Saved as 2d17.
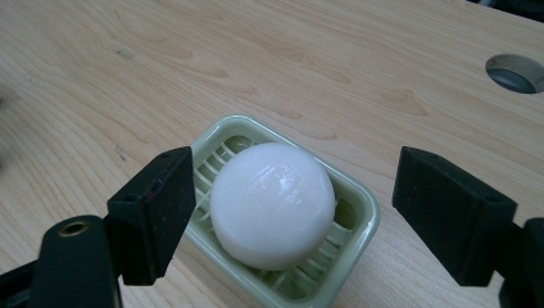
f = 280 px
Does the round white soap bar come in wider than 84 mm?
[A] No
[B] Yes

[A]

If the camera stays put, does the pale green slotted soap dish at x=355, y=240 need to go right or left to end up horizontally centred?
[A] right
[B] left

[B]

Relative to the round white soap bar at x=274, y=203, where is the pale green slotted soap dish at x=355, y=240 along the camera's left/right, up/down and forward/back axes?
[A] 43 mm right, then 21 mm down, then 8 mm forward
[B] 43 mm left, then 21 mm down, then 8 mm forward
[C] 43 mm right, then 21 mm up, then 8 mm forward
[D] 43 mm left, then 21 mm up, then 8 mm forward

[A]

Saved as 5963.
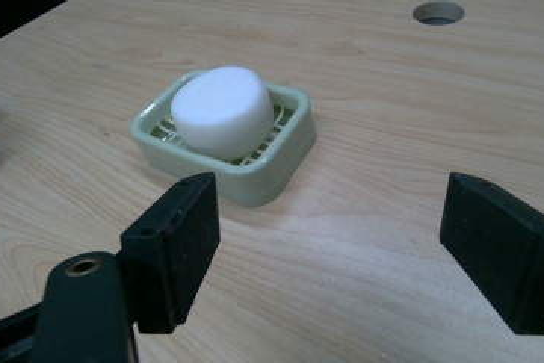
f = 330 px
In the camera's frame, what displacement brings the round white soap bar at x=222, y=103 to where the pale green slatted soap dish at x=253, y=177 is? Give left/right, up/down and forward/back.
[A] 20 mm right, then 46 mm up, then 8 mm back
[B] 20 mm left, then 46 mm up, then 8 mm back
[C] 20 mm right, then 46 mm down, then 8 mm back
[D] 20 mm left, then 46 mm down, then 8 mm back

[C]

